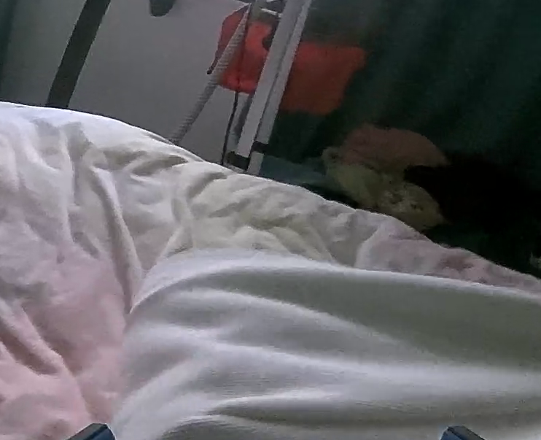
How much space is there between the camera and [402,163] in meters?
1.494

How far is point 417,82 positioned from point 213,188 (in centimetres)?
119.4

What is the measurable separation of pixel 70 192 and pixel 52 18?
4.860 ft

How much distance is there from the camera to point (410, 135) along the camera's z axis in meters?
1.564

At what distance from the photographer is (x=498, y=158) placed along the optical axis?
1.603 metres

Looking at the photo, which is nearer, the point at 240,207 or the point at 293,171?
the point at 240,207

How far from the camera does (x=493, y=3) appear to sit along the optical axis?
1.470 m

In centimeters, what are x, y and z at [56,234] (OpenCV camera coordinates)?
(-16.8, 0.8, 40.8)

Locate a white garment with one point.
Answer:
(346, 369)

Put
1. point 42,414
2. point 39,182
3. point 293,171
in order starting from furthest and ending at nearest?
point 293,171
point 39,182
point 42,414

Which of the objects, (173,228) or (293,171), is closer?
(173,228)

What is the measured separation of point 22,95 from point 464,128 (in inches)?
58.11

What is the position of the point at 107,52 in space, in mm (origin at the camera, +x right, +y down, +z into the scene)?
(-530, -559, 1685)

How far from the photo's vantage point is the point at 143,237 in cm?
46.3

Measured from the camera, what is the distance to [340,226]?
2.061 ft

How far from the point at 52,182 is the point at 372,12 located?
130.7 cm

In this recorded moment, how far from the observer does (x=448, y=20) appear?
1532 mm

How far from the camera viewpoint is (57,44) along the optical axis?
1.694 m
